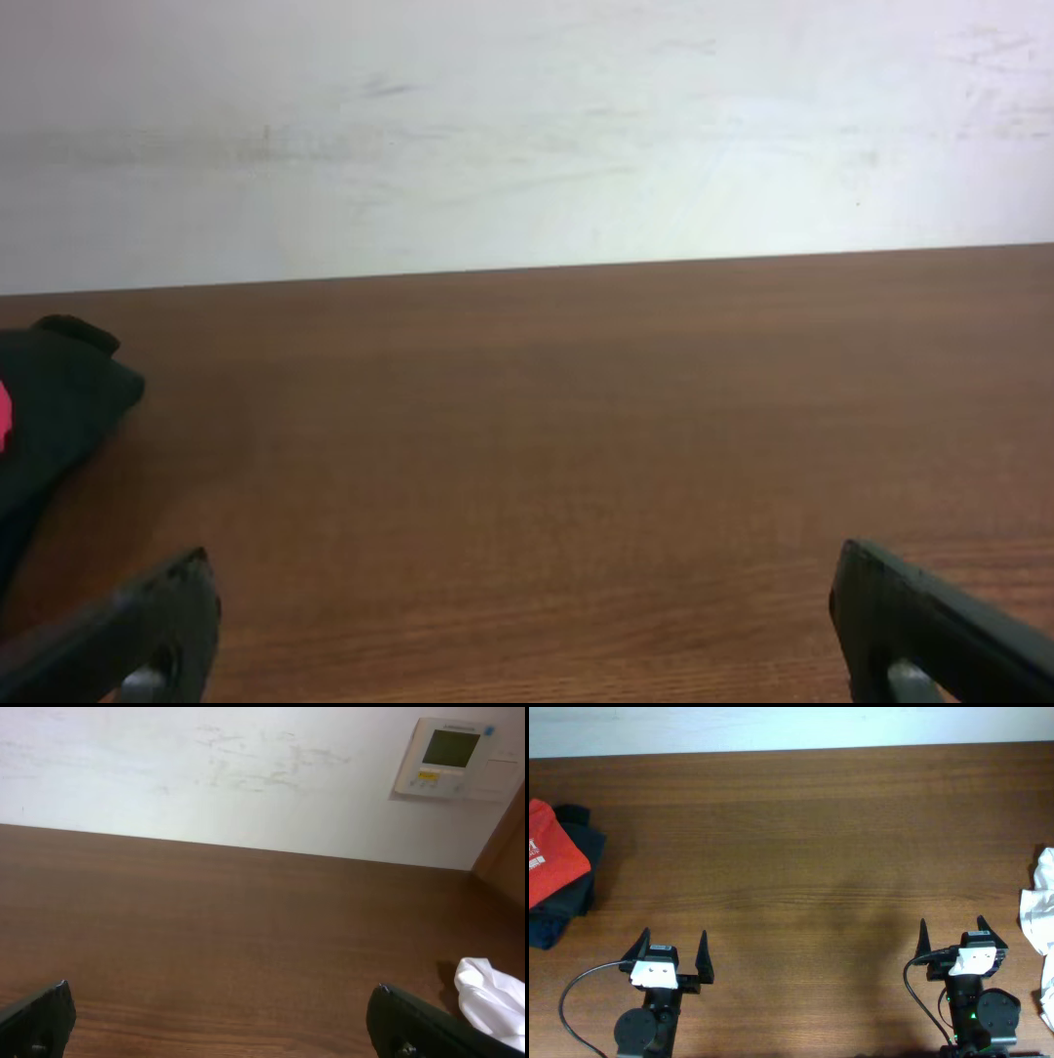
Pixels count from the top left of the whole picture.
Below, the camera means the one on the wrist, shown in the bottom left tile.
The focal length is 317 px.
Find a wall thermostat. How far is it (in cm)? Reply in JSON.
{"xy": [455, 757], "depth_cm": 54.0}
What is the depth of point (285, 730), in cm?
53.0
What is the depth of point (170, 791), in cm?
57.9
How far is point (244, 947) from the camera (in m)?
0.372
